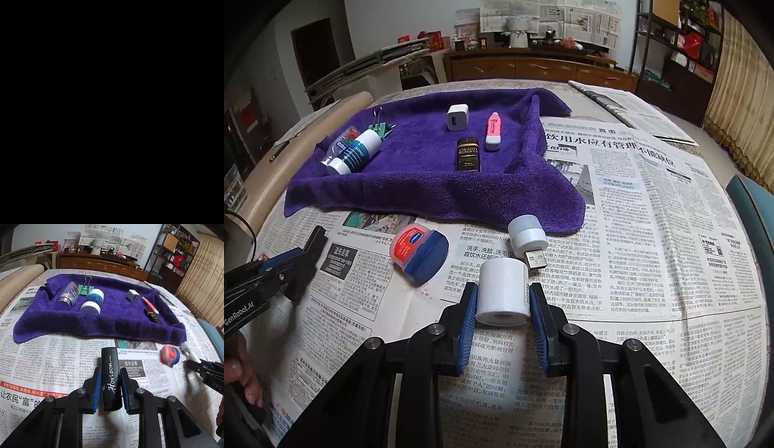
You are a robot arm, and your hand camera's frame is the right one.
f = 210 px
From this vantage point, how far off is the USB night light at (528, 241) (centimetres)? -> 12.8
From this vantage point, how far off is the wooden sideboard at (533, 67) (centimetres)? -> 145.2
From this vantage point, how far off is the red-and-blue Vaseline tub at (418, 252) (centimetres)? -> 12.7
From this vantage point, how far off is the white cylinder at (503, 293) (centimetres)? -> 10.2
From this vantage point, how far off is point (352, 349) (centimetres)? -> 10.5
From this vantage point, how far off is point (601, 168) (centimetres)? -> 19.7
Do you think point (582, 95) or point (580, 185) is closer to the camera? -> point (580, 185)
